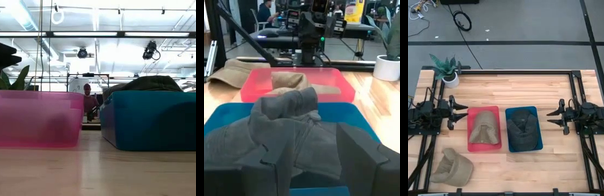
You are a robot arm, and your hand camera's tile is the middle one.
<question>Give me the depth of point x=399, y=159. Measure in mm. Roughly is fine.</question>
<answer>Roughly 63 mm.</answer>
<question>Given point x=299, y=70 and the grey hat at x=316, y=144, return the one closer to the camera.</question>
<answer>The grey hat at x=316, y=144, I think.</answer>
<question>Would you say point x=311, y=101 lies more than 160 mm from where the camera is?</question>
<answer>Yes.</answer>
